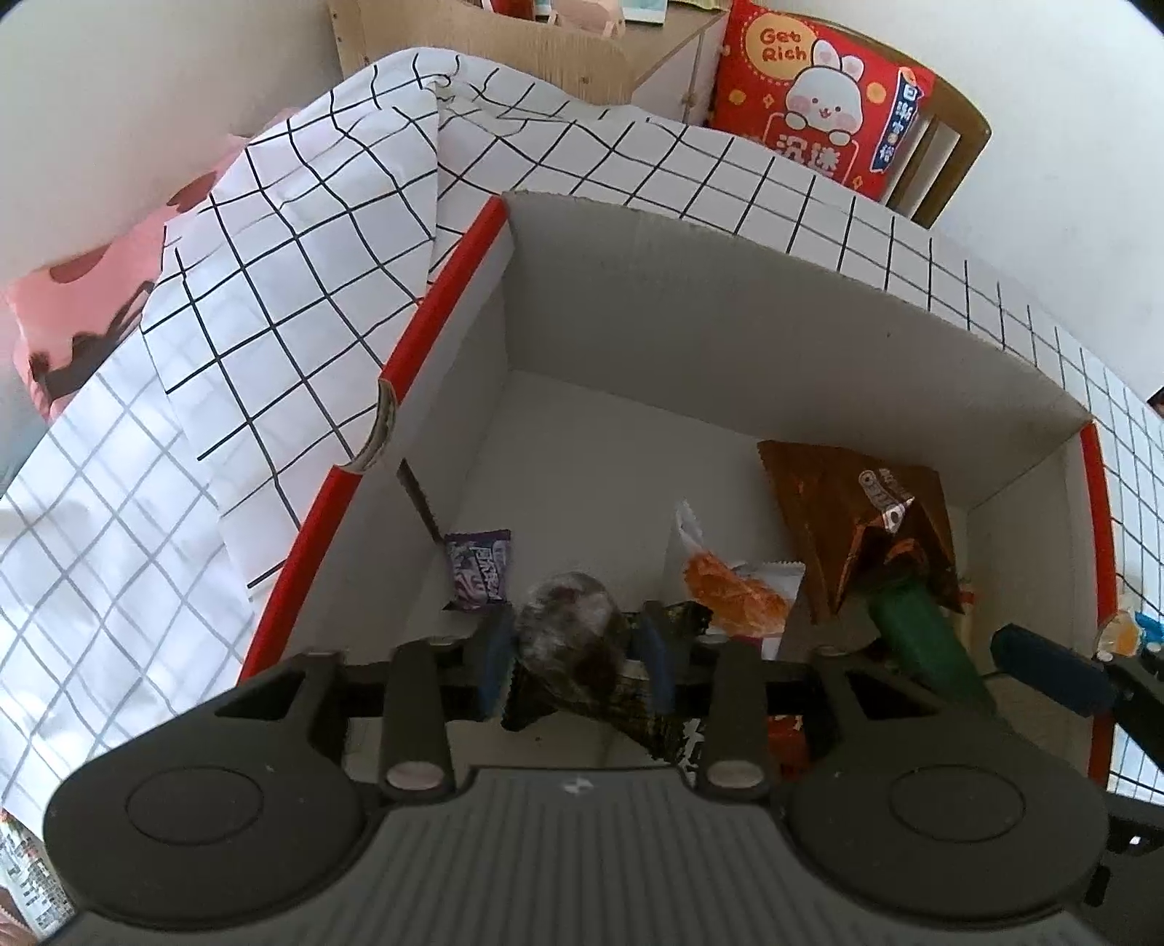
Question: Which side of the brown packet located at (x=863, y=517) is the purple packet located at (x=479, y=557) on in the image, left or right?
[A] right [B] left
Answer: [B]

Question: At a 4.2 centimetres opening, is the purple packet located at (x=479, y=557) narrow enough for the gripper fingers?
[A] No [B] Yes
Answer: [B]

